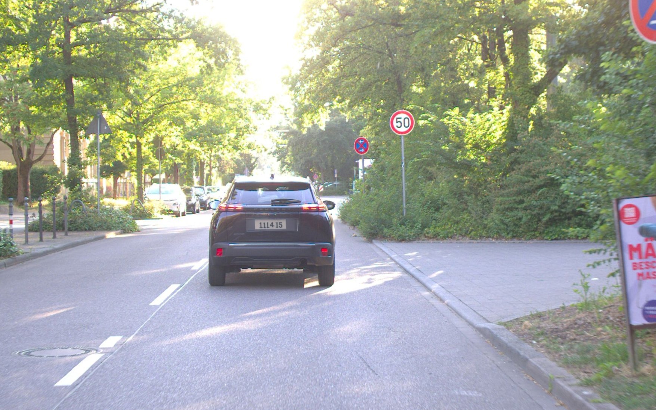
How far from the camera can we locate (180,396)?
9.21 meters

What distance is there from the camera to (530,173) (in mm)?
28033

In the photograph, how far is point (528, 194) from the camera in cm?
2811

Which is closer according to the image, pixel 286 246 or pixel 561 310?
pixel 561 310

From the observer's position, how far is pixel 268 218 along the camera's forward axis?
56.0 ft

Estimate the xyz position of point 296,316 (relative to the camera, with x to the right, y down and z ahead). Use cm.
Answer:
(-35, 124, 1447)

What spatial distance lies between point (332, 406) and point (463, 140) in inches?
953

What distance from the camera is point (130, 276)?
65.9 ft

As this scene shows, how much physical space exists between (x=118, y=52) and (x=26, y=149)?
34534 mm

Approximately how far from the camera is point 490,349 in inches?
459

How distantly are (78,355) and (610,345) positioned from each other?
458cm

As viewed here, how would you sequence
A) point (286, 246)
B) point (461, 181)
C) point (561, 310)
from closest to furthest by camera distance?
1. point (561, 310)
2. point (286, 246)
3. point (461, 181)

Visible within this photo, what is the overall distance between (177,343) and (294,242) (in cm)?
513

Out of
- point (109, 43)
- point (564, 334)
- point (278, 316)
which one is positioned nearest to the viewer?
point (564, 334)

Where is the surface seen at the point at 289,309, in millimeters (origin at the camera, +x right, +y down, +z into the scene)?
(-451, 1212, 15028)

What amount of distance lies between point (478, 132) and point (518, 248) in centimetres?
683

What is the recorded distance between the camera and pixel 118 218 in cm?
3863

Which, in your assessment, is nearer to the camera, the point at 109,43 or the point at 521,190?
the point at 521,190

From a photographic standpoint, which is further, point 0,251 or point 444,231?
point 444,231

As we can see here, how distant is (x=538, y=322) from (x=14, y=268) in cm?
1209

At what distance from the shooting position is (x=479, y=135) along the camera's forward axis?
3108 cm

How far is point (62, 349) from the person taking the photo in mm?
11733

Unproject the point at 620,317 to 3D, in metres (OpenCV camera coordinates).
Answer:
(2.65, 1.01, 11.68)
